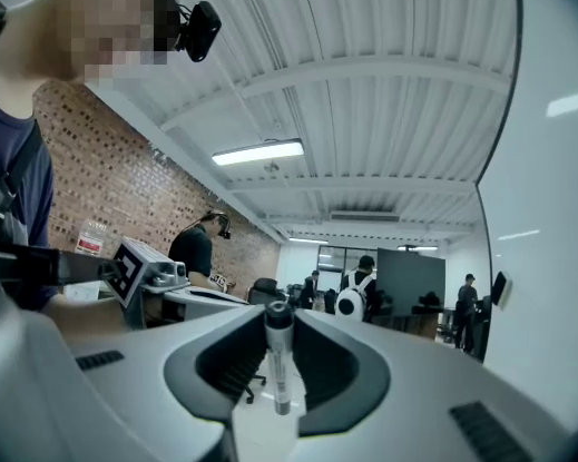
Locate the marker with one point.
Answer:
(278,364)

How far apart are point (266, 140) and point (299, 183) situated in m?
1.21

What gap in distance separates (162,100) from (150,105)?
196 mm

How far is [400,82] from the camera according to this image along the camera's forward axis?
42.15 inches

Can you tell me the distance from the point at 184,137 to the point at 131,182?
1.07 metres

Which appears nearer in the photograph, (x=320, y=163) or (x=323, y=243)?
(x=320, y=163)

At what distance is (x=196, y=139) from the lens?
2.16 meters

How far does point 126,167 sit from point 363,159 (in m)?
3.10

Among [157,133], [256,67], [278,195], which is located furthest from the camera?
[278,195]

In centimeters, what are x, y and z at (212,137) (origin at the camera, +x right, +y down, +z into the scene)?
(-111.8, -137.1, 211.5)

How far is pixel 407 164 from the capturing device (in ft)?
6.76

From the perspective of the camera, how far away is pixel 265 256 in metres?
5.18

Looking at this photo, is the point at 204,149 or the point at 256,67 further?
the point at 204,149

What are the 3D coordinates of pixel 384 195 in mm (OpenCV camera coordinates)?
(1851, -668, 2984)

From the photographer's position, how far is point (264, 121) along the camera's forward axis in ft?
5.92

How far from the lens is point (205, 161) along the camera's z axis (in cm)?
259.8

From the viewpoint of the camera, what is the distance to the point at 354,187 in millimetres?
2566

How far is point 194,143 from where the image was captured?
7.351 ft
